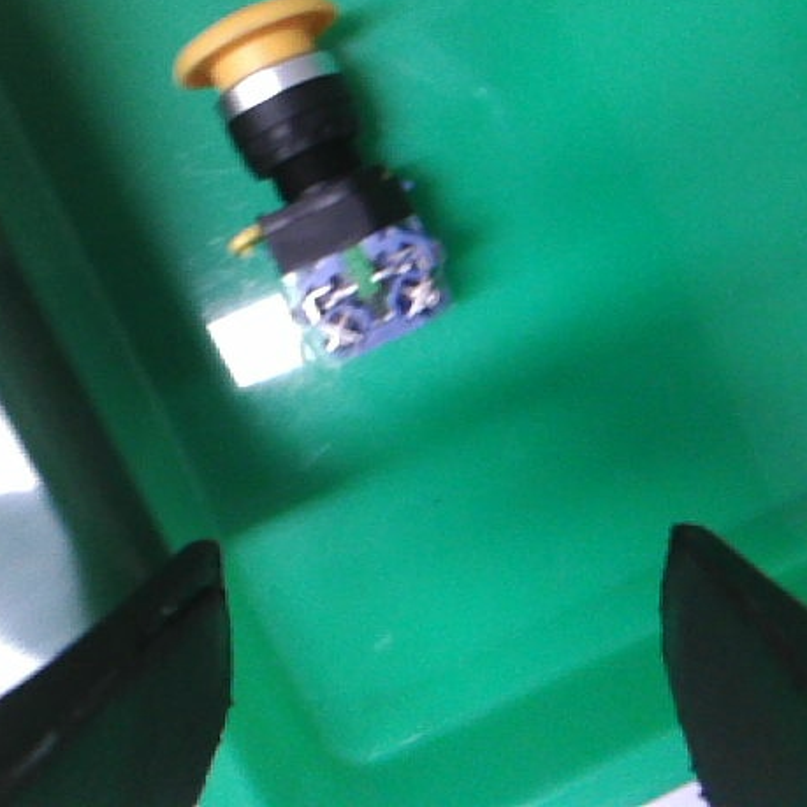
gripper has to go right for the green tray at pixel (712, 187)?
Yes.

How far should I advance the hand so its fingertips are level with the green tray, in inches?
Around 5.0 inches.

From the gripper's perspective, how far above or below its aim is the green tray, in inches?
Up by 1.4 inches.

